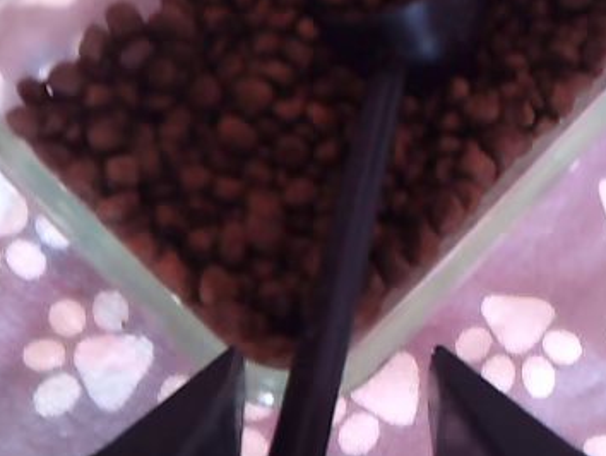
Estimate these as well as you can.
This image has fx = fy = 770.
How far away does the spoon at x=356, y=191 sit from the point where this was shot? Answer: Seen from the camera, the spoon at x=356, y=191 lies at a depth of 0.162 meters.
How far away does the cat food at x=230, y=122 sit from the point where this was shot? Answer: Seen from the camera, the cat food at x=230, y=122 lies at a depth of 0.192 meters.
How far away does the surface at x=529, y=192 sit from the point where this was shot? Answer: Seen from the camera, the surface at x=529, y=192 lies at a depth of 0.163 meters.
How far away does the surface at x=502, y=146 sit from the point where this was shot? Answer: Seen from the camera, the surface at x=502, y=146 lies at a depth of 0.183 meters.
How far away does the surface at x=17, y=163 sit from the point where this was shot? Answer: Seen from the camera, the surface at x=17, y=163 lies at a depth of 0.157 meters.
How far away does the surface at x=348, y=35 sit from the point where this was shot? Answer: Seen from the camera, the surface at x=348, y=35 lies at a depth of 0.195 meters.
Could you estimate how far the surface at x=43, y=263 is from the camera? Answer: The distance from the camera to the surface at x=43, y=263 is 0.211 meters.
